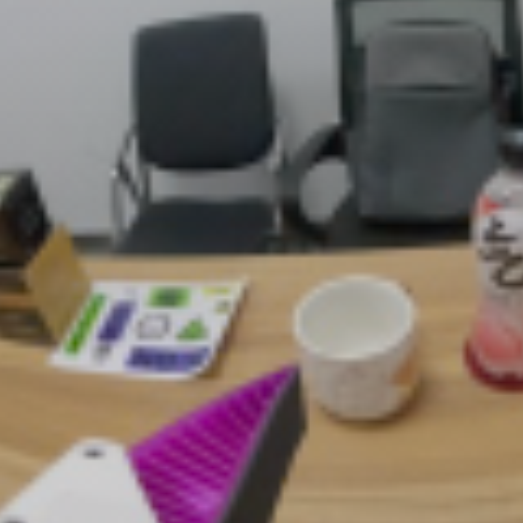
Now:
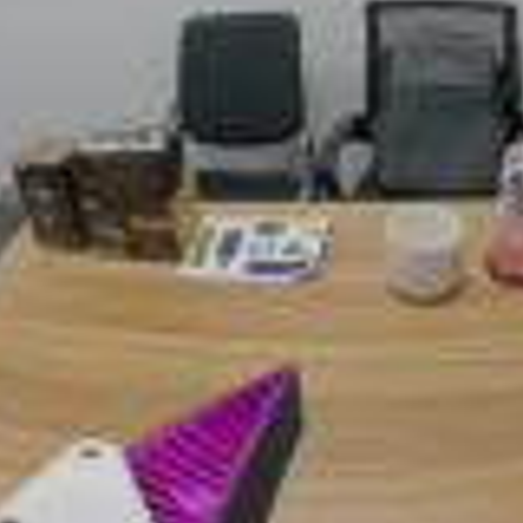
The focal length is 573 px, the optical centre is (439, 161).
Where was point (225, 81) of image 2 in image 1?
[183, 97]
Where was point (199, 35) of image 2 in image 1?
[153, 46]
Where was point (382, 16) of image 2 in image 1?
[355, 9]
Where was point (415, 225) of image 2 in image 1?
[338, 311]
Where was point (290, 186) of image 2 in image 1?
[263, 215]
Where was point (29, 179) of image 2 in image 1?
out of view
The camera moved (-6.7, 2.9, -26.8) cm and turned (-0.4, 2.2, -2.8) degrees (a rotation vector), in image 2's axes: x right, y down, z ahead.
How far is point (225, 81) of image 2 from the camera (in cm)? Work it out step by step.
In image 1: (183, 97)
Lens distortion: too large to triangulate
Estimated depth: about 158.6 cm
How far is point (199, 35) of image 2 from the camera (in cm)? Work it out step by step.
In image 1: (153, 46)
Lens distortion: too large to triangulate
Estimated depth: about 155.2 cm
